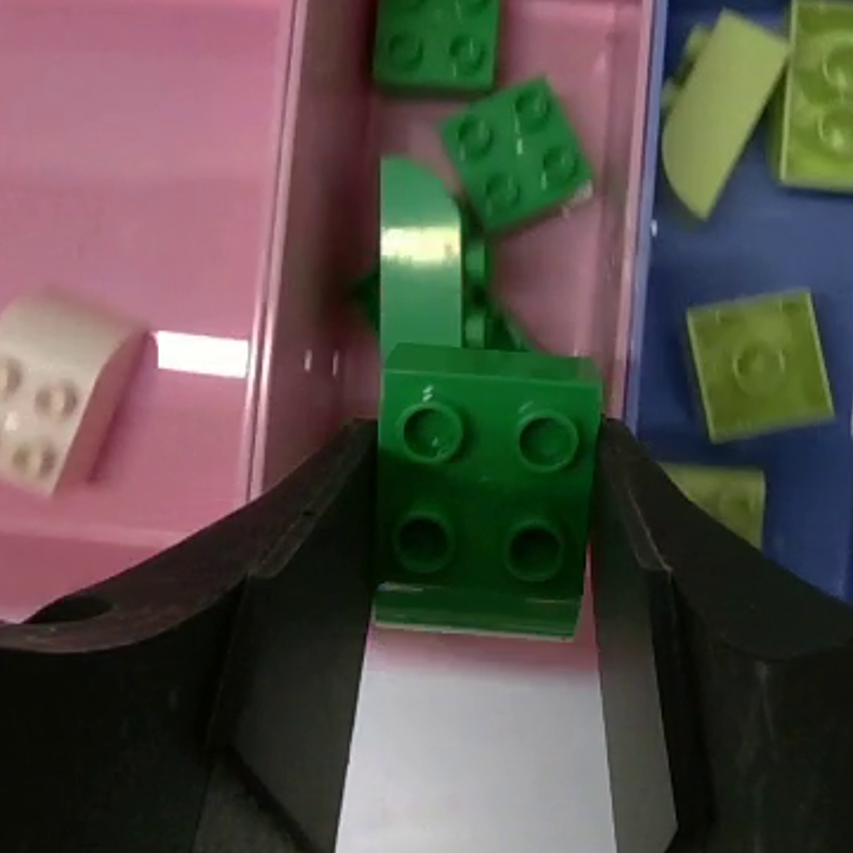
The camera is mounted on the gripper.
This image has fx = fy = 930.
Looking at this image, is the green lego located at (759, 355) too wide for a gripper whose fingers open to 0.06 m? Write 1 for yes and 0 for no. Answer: 0
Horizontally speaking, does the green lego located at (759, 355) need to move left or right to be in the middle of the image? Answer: Left.
